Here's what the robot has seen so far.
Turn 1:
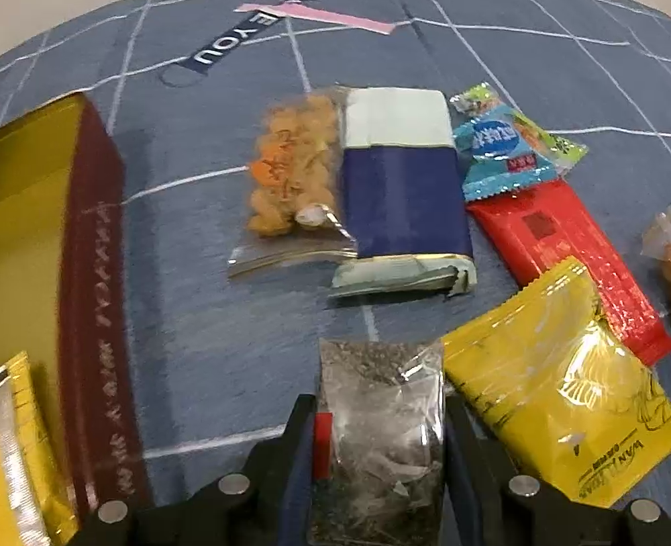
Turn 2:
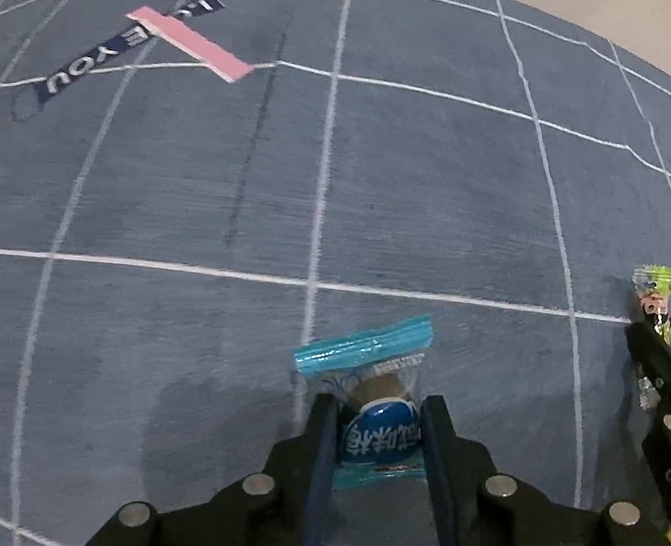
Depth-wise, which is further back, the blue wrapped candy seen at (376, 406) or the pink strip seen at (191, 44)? The pink strip.
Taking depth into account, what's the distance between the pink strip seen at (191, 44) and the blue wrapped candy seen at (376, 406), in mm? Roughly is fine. About 234mm.
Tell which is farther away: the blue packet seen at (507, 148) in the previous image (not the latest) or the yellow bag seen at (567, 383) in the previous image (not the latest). The blue packet.
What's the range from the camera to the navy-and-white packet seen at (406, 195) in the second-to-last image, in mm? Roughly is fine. About 169mm.
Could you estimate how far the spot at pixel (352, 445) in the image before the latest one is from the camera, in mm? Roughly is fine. About 102mm.
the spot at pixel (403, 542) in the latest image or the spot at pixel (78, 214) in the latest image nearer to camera The spot at pixel (403, 542) in the latest image.
